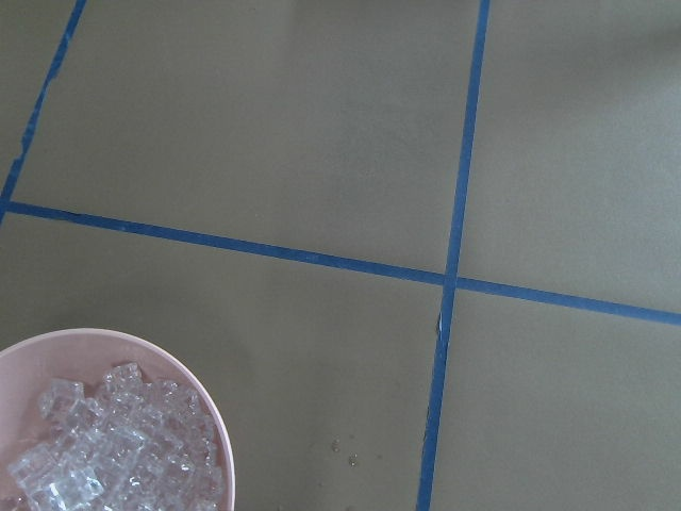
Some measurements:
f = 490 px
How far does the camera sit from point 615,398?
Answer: Roughly 40.2 cm.
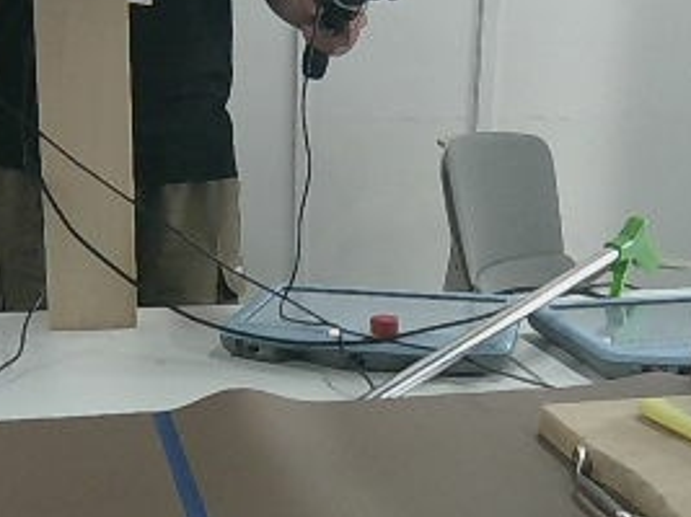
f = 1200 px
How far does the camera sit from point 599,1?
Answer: Roughly 278.0 cm.
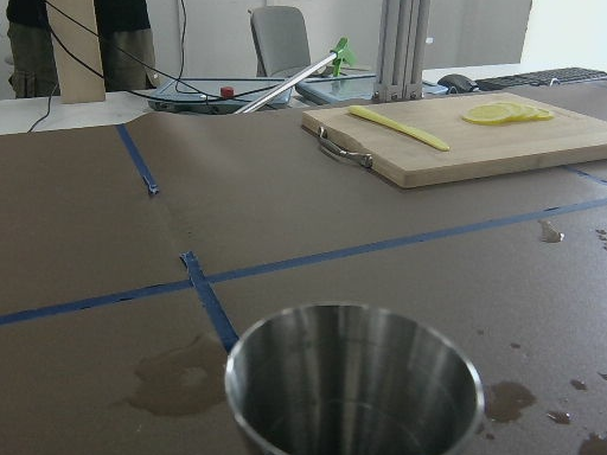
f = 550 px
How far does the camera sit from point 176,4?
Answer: Roughly 242.8 cm.
